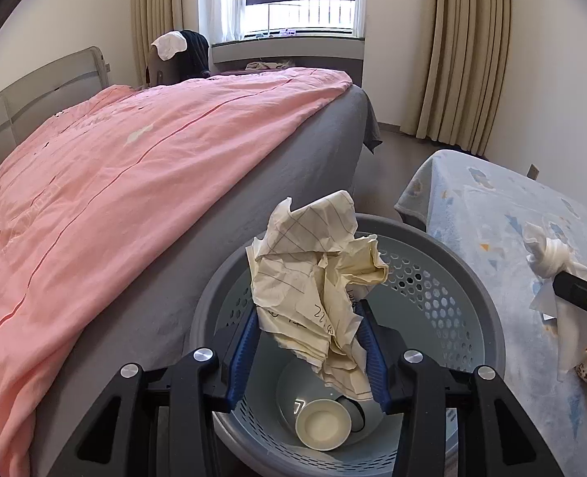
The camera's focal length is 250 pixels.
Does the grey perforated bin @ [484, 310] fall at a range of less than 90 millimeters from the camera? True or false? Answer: False.
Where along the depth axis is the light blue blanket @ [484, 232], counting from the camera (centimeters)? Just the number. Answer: 27.6
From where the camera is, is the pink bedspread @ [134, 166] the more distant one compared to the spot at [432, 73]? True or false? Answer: False.
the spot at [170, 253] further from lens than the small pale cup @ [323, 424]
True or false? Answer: False.
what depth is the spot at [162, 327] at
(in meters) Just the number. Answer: 0.179
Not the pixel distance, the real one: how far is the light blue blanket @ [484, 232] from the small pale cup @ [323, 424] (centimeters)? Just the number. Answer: 33.6
